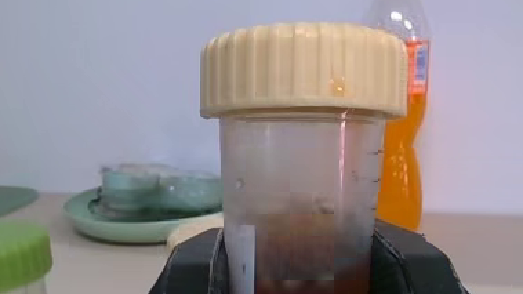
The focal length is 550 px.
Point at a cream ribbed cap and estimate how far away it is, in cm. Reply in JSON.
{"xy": [293, 65], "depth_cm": 7.5}
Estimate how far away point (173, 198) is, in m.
0.523
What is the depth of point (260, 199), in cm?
8.1
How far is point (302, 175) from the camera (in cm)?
7.9
